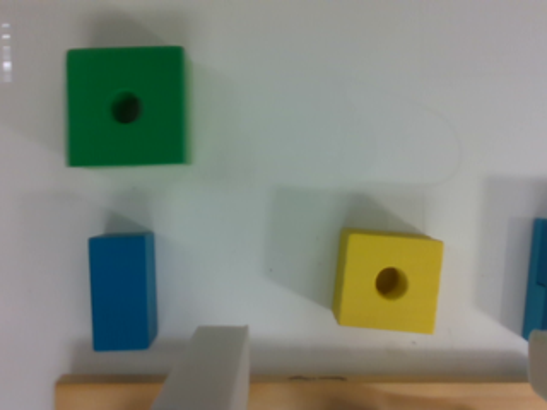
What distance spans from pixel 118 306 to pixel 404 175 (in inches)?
6.90

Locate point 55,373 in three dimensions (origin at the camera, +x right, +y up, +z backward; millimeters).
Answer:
(-127, -99, -308)

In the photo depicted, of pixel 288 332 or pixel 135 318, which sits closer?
pixel 135 318

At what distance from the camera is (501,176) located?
30.7 centimetres

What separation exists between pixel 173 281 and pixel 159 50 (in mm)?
129

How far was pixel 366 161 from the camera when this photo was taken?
0.305 meters

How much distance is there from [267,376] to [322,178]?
12.1cm

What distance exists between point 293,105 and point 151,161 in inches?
3.45

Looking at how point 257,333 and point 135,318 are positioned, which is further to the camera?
point 257,333

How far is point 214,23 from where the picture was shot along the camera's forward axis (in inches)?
11.79

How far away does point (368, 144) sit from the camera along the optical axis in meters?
0.304

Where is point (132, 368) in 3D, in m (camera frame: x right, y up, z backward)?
(-0.083, -0.096, -0.309)

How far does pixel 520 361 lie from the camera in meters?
0.312

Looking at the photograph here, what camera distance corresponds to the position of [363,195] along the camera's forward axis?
1.004ft

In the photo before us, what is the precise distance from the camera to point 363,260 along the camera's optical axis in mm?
278

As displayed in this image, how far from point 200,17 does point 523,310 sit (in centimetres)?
25.3

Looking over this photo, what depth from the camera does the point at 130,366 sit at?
309mm

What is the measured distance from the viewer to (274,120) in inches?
11.92

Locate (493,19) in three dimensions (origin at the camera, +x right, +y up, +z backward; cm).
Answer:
(12.5, 10.5, -30.2)

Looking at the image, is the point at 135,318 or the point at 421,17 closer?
the point at 135,318

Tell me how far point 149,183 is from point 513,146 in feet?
0.695
